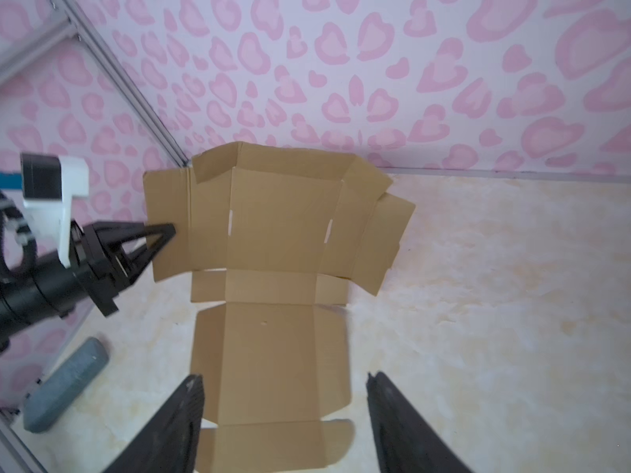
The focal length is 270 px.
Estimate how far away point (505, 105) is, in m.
0.421
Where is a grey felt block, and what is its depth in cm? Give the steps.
Location: (55, 395)
Endpoints: (51, 375), (76, 397)
Apparent size = sqrt((76 - 51)^2 + (397 - 375)^2) = 33 px
True size: about 6.7 cm
Depth = focal length * true size / apparent size = 270 * 6.7 / 33 = 54.8 cm
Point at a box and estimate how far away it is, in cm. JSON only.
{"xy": [290, 222], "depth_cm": 36.9}
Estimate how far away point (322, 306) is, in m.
0.456
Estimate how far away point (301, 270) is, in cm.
42.7
